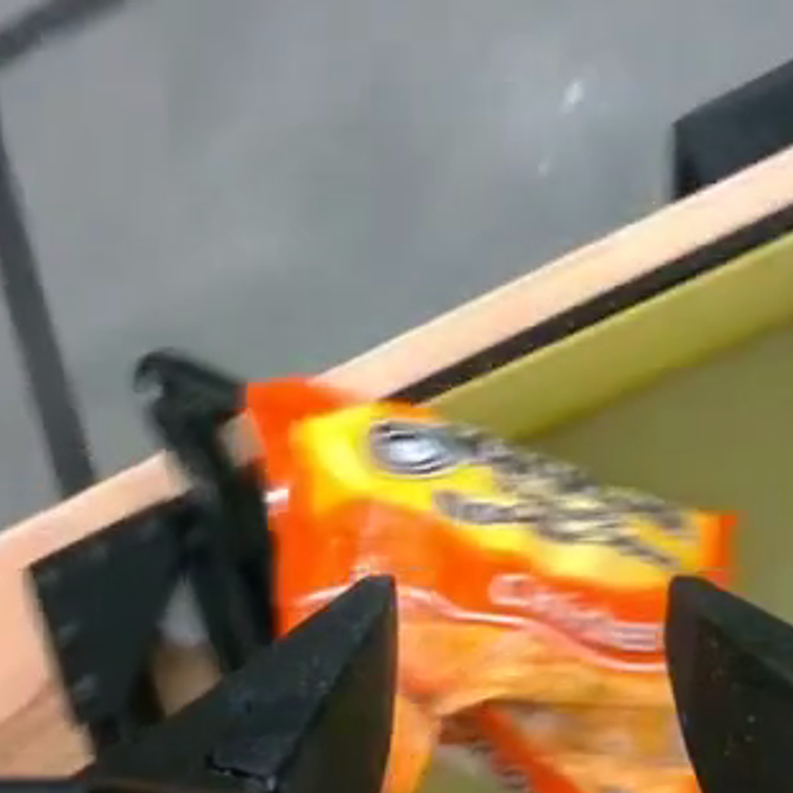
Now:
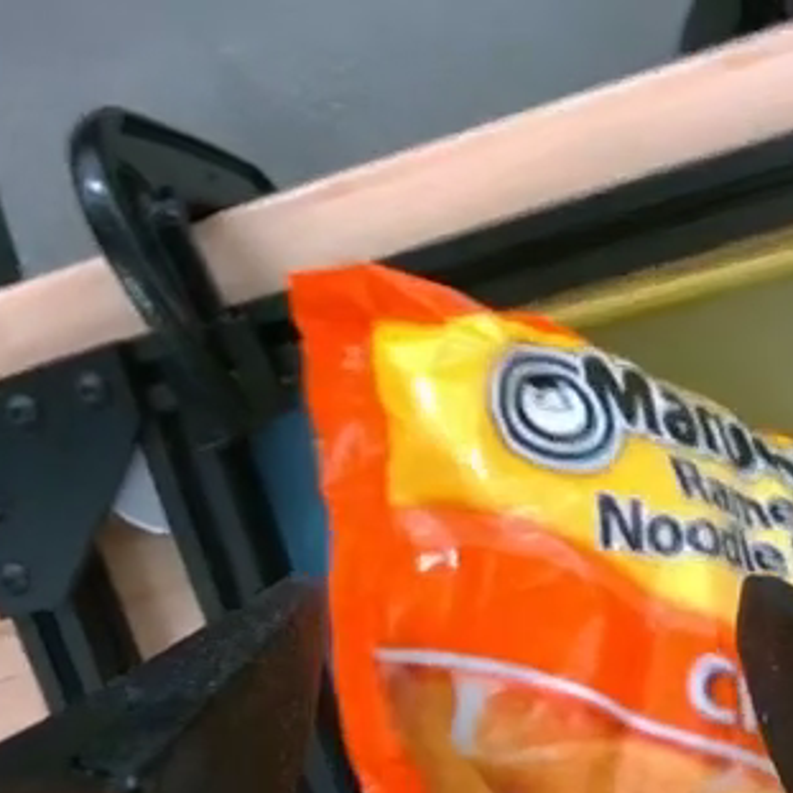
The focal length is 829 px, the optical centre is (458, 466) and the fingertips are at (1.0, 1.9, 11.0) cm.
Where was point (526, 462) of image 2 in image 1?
[388, 478]
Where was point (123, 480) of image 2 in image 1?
[167, 603]
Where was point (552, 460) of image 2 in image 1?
[404, 475]
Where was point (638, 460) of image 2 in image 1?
[469, 474]
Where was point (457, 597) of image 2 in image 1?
[354, 556]
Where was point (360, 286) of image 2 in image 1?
[290, 393]
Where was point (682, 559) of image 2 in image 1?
[500, 524]
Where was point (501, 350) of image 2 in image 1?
[373, 419]
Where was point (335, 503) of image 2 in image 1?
[282, 526]
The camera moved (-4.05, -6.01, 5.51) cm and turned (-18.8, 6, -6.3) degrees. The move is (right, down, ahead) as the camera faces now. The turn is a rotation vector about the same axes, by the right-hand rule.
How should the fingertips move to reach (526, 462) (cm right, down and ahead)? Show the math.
Match in image 1: (388, 478)
Lens distortion: small
Corrected for the turn = (388, 478) rotated by (18.8, -6, 6.3) degrees = (307, 182)
Shift in y = 182 - 462 = -280 px
Pixels from centre = 182 - 466 = -284 px
Depth = (focal length * move down - pixels from centre * move ahead) / shift = (829 * (-6.01) - (-284) * 5.51) / (-280) = (-4982.29 - (-1564.84)) / (-280) = -3417.45 / (-280) = 12.2 cm
Right of the camera = (x - centre x) * depth / focal length = (526 - 458) * 12.2 / 829 = 1.0 cm
Down from the camera = (y - centre y) * depth / focal length = (462 - 466) * 12.2 / 829 = -0.1 cm
Offset = (right, down, depth) - fingertips = (1.0, -0.1, 12.2) - (1.0, 1.9, 11.0) = (0.0, -2.0, 1.2) cm
Is that point where the fingertips would close? no
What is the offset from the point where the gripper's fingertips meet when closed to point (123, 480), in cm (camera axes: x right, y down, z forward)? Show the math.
Match in image 1: (167, 603)
Lens distortion: small
Corrected for the turn = (167, 603) rotated by (18.8, -6, 6.3) degrees = (64, 289)
Shift in y = 289 - 480 = -191 px
Pixels from centre = 289 - 466 = -177 px
Depth = (focal length * move down - pixels from centre * move ahead) / shift = (829 * (-6.01) - (-177) * 5.51) / (-191) = (-4982.29 - (-975.27)) / (-191) = -4007.02 / (-191) = 21.0 cm
Right of the camera = (x - centre x) * depth / focal length = (123 - 458) * 21.0 / 829 = -8.5 cm
Down from the camera = (y - centre y) * depth / focal length = (480 - 466) * 21.0 / 829 = 0.4 cm
Offset = (right, down, depth) - fingertips = (-8.5, 0.4, 21.0) - (1.0, 1.9, 11.0) = (-9.5, -1.5, 10.0) cm
Is that point where the fingertips would close? no
